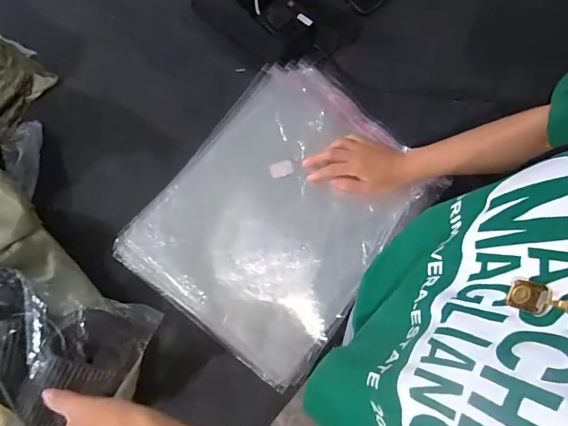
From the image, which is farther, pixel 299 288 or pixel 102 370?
pixel 299 288

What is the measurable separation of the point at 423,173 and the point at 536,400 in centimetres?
41.4

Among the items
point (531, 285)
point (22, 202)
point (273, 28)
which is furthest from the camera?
point (273, 28)

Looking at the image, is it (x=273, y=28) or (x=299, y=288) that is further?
(x=273, y=28)

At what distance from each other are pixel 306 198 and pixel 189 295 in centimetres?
22.6

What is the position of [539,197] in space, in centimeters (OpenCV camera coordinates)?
(16.1, -1.0, 25.4)

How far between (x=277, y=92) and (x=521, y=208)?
0.45m

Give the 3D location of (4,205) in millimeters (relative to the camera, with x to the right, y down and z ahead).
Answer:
(-382, -11, 554)

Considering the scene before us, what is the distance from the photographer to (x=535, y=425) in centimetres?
19.0

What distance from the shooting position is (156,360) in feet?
1.86

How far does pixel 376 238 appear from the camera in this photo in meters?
0.60

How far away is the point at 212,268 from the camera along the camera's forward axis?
0.59 metres

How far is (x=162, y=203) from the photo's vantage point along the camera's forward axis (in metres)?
0.59

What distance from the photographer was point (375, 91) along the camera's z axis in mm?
696

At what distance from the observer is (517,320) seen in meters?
0.24

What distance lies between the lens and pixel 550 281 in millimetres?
232

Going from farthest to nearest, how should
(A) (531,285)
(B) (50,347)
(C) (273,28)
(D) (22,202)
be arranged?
(C) (273,28), (D) (22,202), (B) (50,347), (A) (531,285)

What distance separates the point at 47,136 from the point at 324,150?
451mm

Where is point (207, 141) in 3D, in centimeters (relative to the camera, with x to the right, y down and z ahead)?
(-12.0, -11.2, 63.7)

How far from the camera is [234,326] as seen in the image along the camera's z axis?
1.866ft

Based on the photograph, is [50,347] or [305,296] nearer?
[50,347]

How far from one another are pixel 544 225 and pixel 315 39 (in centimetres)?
54.3

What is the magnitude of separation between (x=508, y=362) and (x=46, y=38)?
2.893 feet
